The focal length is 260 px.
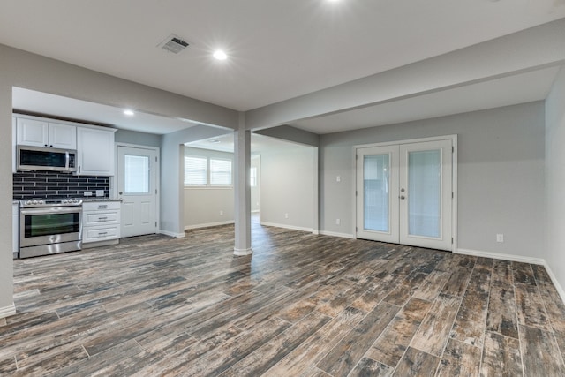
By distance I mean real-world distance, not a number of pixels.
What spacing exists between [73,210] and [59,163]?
0.97m

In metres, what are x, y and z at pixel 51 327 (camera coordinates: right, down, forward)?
(-1.92, 1.15, 2.18)

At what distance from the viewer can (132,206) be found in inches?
239

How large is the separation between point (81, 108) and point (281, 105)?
3271mm

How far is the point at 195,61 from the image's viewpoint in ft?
8.66

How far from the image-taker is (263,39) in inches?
88.5

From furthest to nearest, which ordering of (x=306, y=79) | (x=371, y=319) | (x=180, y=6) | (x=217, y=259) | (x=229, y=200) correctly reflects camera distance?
(x=229, y=200)
(x=217, y=259)
(x=306, y=79)
(x=371, y=319)
(x=180, y=6)

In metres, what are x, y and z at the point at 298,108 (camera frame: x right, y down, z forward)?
(0.23, -1.12, 3.64)

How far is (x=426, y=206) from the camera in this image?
16.0ft

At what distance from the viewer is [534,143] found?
3871 mm

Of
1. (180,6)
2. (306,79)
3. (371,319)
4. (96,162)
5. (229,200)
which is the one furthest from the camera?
(229,200)

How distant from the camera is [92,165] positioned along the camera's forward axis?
5.29m

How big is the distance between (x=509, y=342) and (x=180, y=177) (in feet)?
19.4

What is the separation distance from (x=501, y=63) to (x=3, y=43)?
4288 mm

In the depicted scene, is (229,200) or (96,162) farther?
(229,200)

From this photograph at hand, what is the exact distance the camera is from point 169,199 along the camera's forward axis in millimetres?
6273

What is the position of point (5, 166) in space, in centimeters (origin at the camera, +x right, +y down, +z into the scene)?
(-247, -20, 234)

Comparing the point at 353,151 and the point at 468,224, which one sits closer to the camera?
the point at 468,224

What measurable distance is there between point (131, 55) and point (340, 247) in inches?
168

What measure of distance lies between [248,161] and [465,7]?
131 inches

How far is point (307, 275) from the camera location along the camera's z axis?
11.1 feet

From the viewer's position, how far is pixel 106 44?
2.33 m

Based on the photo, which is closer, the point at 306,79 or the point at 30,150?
the point at 306,79
